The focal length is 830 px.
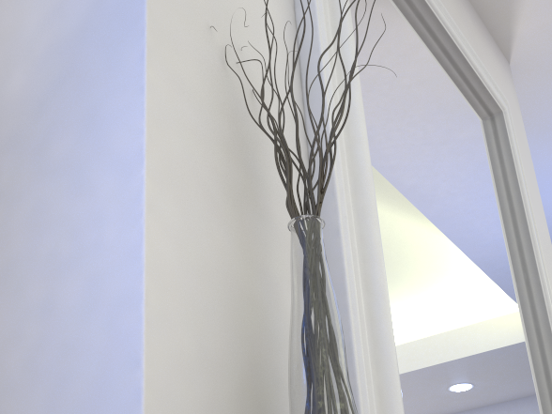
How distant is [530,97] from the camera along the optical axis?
2.23 meters

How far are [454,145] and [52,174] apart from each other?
2.72 feet

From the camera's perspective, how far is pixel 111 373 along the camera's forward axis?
0.55 metres

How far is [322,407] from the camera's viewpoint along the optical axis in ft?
1.87

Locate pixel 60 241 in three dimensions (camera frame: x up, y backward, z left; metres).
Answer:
(-0.03, -0.64, 0.16)

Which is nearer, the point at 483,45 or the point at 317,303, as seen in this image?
the point at 317,303

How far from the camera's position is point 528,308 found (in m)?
1.43

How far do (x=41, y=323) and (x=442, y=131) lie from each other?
0.86 m

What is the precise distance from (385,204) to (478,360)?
27 centimetres

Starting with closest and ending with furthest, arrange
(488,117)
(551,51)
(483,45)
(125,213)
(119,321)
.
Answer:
(119,321)
(125,213)
(488,117)
(483,45)
(551,51)

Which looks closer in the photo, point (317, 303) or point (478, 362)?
point (317, 303)

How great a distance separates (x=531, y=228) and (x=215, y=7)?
930 mm

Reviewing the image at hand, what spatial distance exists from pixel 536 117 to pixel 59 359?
196 cm

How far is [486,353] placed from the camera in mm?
1141

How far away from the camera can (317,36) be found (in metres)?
0.93

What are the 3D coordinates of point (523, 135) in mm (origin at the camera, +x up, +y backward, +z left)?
(164, -1964, -575)

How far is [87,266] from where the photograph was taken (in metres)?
0.61

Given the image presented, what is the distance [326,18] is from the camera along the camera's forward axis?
3.20 feet

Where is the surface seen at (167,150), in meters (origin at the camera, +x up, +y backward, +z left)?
(0.04, -0.65, 0.08)

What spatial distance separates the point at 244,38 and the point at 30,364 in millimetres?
395

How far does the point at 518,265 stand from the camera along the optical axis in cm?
147

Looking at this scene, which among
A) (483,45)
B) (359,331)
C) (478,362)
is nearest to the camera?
(359,331)

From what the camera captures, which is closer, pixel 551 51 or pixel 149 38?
pixel 149 38
